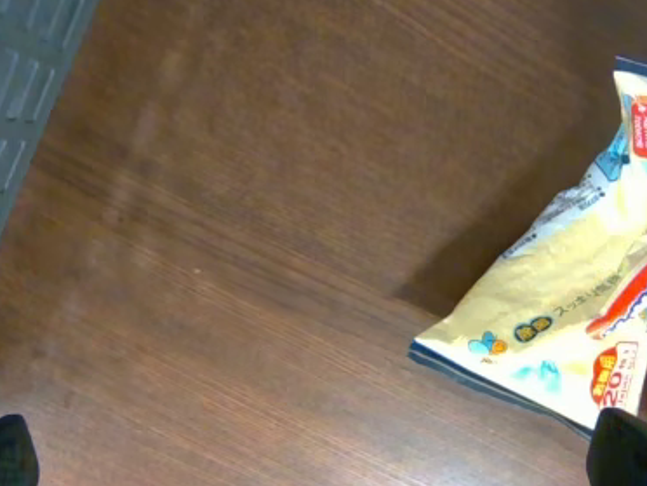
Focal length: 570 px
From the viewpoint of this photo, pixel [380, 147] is 31.8 cm away.
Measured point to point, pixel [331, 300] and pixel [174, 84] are 14.9 cm apart.
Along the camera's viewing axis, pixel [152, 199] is 31.6 cm out.
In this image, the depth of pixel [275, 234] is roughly 32.0 cm.
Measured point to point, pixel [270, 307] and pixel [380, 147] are 11.0 cm apart.
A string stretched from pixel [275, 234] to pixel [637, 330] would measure 20.0 cm.
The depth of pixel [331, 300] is 32.5 cm.
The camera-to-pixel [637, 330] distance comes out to 29.8 cm.
